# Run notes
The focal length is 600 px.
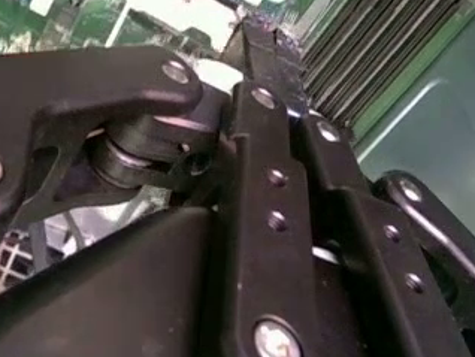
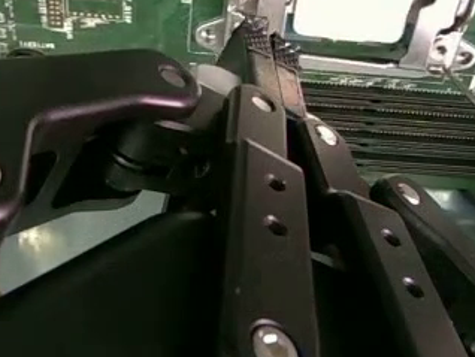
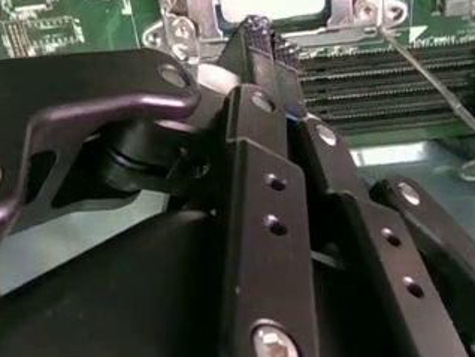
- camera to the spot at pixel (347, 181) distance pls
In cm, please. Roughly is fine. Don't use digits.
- eleven centimetres
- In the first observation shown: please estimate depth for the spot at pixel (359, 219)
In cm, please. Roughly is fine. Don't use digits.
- ten centimetres
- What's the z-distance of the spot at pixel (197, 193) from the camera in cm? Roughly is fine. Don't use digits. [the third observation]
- eleven centimetres
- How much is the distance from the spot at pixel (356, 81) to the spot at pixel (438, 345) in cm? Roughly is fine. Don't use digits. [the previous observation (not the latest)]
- sixteen centimetres
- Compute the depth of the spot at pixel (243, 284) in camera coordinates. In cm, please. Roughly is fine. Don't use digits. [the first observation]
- seven centimetres
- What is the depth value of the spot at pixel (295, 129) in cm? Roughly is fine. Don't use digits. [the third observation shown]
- twelve centimetres
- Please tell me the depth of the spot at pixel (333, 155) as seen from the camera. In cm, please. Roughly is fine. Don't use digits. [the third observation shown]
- twelve centimetres
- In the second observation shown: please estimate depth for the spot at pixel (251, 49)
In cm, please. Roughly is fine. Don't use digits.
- fifteen centimetres
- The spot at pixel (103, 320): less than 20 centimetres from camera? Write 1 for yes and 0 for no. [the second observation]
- 1
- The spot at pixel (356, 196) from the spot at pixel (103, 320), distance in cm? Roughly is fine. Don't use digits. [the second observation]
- five centimetres
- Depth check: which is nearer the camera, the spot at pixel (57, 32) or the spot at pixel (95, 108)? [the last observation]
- the spot at pixel (95, 108)
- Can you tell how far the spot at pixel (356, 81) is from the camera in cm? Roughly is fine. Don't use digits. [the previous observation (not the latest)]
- twenty-two centimetres
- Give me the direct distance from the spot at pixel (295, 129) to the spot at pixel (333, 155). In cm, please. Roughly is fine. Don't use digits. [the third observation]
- one centimetre
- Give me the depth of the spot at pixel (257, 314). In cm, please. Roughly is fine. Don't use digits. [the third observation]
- seven centimetres
